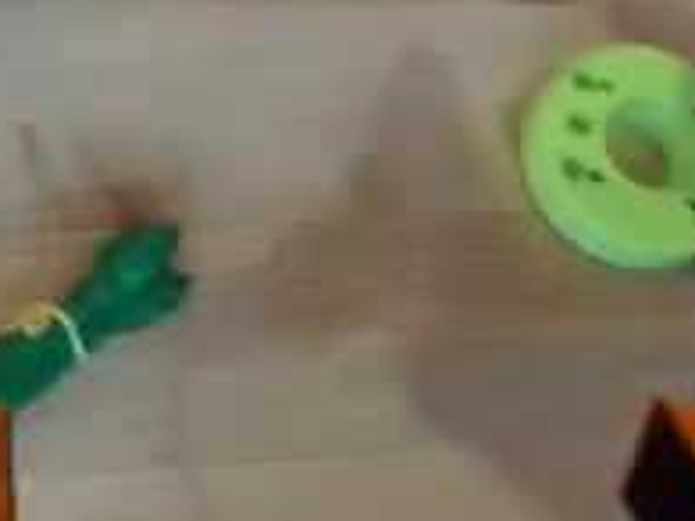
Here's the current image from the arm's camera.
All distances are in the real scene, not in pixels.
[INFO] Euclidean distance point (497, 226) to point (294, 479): 0.14 meters
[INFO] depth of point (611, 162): 0.54 meters
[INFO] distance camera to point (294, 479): 0.47 meters
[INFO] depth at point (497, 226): 0.54 meters
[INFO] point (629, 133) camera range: 0.57 meters
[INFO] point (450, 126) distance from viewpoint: 0.55 meters
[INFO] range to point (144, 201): 0.50 meters
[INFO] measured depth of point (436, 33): 0.57 meters
